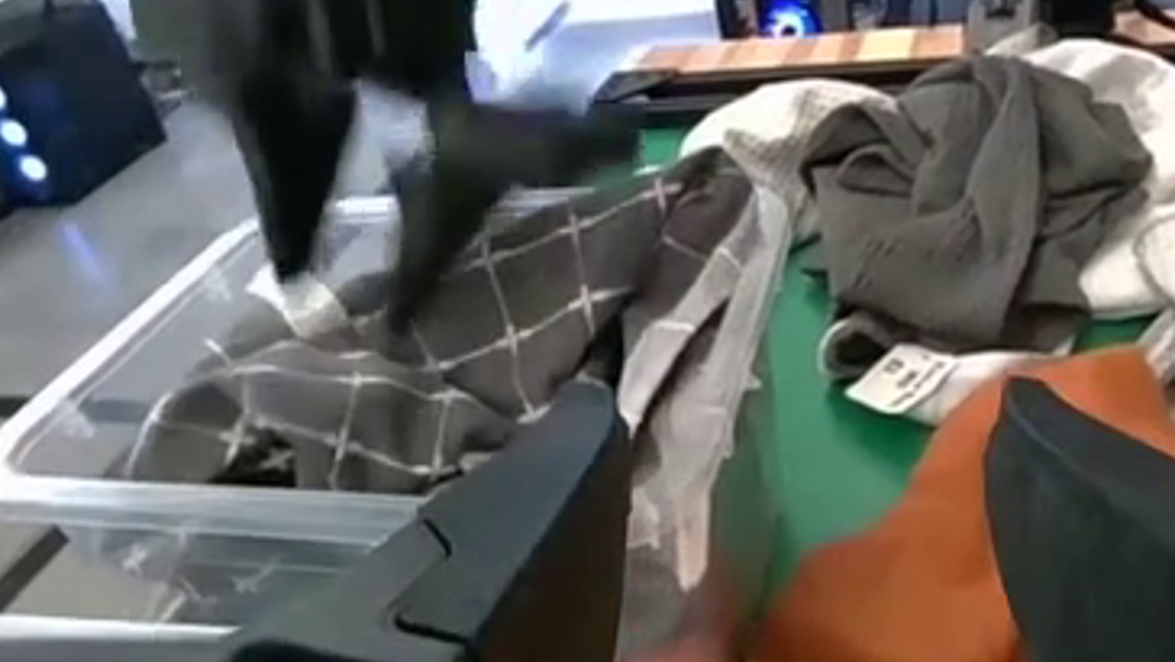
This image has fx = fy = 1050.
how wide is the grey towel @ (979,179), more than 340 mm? no
